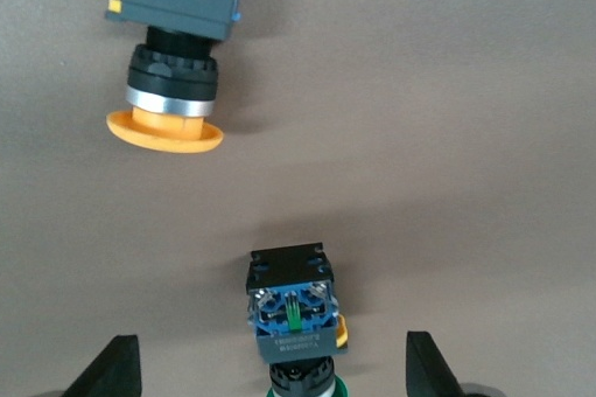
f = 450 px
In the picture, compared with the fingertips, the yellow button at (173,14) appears higher.
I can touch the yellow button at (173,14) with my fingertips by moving 0.03 metres left, 0.11 metres up and 0.02 metres back.
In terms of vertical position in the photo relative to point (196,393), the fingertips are further up.
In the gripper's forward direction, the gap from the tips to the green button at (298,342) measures 0.02 metres.
